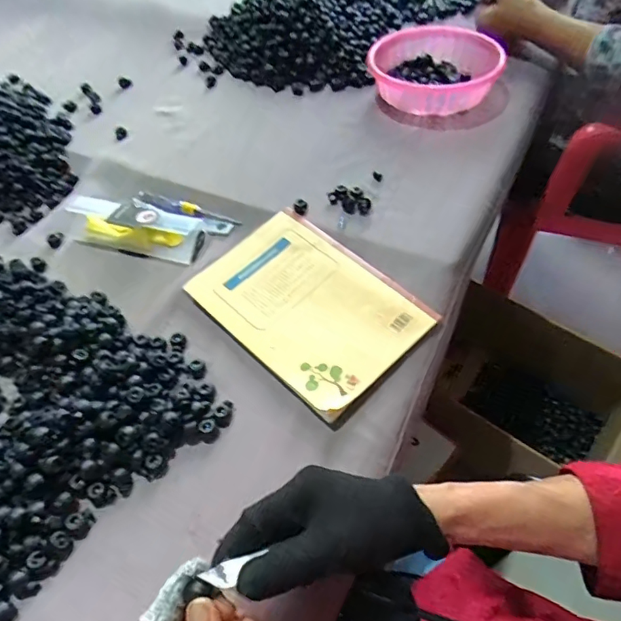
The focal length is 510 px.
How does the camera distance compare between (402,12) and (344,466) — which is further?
(402,12)

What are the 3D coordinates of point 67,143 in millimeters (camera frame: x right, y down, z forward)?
(-325, -224, 680)

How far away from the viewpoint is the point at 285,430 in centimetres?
41.5

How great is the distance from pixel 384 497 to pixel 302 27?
69.0cm

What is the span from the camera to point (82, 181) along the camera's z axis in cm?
64.2

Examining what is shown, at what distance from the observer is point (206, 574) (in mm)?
295

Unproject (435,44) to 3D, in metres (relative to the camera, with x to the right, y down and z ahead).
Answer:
(0.181, -0.383, 0.734)

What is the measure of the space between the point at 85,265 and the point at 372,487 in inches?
15.77

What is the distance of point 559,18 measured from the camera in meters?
0.676

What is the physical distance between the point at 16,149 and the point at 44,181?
6.4cm

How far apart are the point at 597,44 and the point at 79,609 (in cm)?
81.5

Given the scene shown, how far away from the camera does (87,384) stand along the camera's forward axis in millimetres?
424

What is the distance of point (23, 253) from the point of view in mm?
566

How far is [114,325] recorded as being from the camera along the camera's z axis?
47.6 cm

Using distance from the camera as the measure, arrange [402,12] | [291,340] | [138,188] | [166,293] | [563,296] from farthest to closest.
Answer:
[563,296], [402,12], [138,188], [166,293], [291,340]

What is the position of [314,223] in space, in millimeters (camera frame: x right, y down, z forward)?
(5, -93, 547)

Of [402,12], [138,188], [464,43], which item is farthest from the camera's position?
[402,12]

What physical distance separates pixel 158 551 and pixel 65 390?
0.536 ft

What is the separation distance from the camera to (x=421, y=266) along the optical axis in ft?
1.650

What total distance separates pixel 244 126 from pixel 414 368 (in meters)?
0.436

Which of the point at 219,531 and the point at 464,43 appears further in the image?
the point at 464,43

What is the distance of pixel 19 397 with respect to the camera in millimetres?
443
